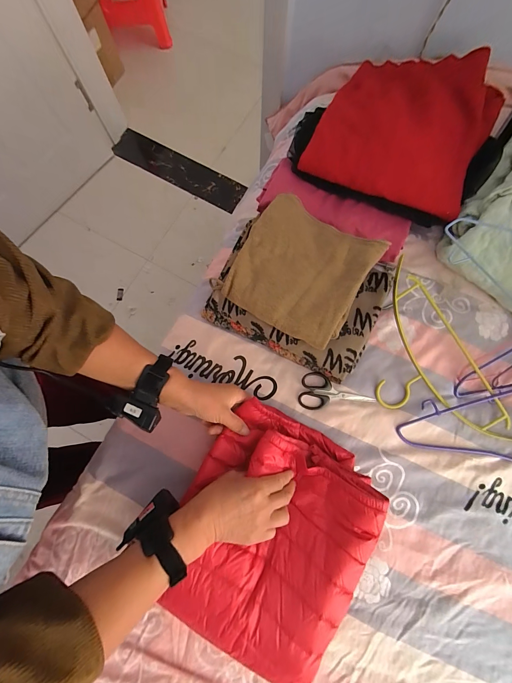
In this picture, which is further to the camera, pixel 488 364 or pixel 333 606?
pixel 488 364

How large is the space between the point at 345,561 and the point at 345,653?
0.606 feet

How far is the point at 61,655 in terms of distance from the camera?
0.836 ft

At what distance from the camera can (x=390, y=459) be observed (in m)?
0.482

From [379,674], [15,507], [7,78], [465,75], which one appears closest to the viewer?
[15,507]

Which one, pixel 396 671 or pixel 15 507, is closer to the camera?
pixel 15 507

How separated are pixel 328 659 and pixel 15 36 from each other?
6.548 ft

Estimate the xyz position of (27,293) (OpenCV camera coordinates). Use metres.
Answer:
(-0.237, -0.050, 0.302)

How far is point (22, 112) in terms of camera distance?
1.127m

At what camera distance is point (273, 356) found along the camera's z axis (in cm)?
53.2

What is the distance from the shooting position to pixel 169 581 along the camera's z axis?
1.094 ft

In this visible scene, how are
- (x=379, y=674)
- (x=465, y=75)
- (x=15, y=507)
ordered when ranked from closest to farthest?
(x=15, y=507) < (x=379, y=674) < (x=465, y=75)

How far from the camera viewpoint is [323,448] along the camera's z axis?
1.566 feet

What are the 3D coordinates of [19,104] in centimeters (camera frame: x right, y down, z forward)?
(-90.4, -90.6, 111.3)

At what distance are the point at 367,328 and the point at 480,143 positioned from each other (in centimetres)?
40.6

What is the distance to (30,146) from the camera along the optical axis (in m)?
1.182

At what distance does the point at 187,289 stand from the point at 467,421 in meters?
1.127

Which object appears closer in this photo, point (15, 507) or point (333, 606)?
point (15, 507)

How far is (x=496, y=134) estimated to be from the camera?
1.703 ft

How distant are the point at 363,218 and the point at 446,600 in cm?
64.0

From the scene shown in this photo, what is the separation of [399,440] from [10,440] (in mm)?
525

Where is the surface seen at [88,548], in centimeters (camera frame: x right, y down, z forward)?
(-27.5, 33.9, 47.8)

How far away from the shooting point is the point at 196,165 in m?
1.412
